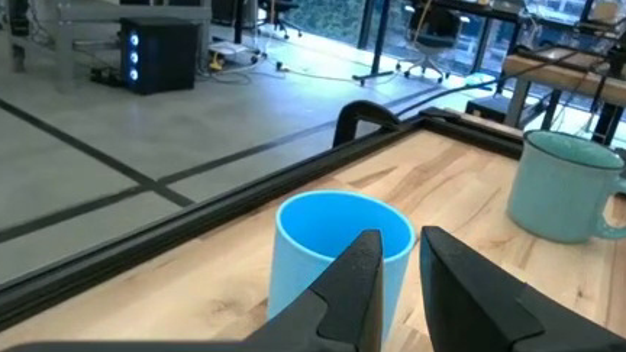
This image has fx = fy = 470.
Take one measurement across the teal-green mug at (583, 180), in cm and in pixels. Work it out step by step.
True size ≈ 12.1 cm
Opposite edges: (568, 243), (593, 142)
Size in pixels = √((593 − 568)² + (243 − 142)²) = 104 px
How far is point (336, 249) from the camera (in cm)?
33.8
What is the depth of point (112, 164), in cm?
227.4
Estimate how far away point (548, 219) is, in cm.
50.9
